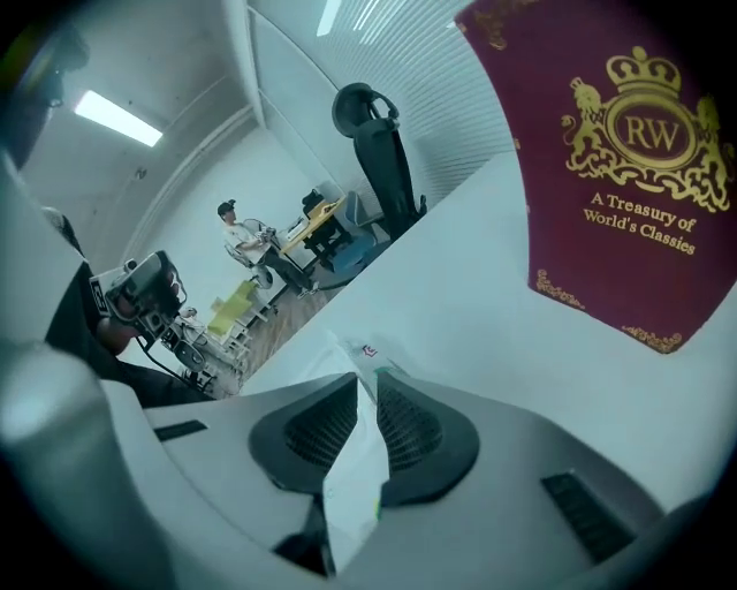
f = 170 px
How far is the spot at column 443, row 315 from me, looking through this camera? 19.4cm.
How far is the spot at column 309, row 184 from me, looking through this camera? 261.3cm.
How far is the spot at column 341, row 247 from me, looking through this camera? 272.0cm.
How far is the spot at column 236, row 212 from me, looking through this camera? 240.2cm.
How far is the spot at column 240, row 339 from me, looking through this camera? 255.3cm.
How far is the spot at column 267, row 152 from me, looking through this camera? 216.6cm.
